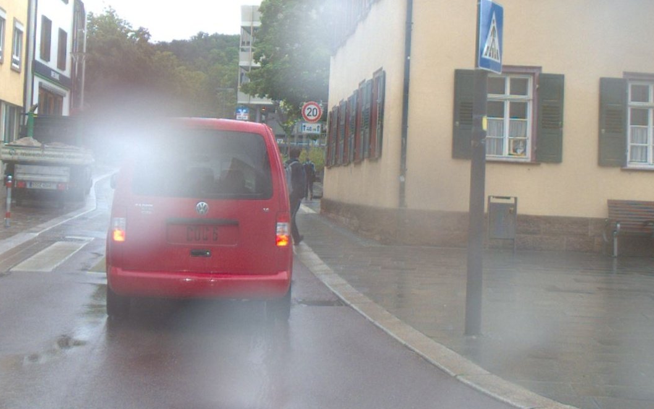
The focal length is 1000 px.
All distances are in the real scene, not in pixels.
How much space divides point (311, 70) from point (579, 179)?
2121cm

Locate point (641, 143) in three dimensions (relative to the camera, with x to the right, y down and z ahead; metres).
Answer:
(5.71, -1.06, 18.65)

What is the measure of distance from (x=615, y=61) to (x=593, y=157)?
1721 millimetres

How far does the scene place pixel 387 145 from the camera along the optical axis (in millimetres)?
18700

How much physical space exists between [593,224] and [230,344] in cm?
1152

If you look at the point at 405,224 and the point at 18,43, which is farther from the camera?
the point at 18,43

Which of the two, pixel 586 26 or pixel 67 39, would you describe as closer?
pixel 586 26

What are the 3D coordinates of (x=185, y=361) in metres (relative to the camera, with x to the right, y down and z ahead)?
(-1.08, 1.14, 7.59)

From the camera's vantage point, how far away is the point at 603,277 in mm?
18379

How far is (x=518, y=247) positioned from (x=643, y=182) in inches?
108

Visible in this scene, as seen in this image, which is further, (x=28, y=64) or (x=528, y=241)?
(x=28, y=64)

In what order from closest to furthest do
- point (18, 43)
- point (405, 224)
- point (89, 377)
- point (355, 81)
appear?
point (89, 377) → point (405, 224) → point (355, 81) → point (18, 43)

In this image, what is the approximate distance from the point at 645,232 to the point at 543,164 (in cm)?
209

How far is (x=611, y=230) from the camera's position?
18.3 metres

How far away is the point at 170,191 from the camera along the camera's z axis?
853cm

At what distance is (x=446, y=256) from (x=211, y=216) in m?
10.3

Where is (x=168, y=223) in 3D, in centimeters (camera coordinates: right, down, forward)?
(-135, 15, 842)

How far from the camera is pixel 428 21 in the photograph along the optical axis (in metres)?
18.2

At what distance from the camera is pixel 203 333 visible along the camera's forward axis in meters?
8.45

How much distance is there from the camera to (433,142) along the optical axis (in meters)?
18.2

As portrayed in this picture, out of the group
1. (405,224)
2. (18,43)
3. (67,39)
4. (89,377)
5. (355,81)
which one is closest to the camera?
(89,377)

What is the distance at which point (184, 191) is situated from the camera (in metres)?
8.46

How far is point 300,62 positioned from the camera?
113 ft
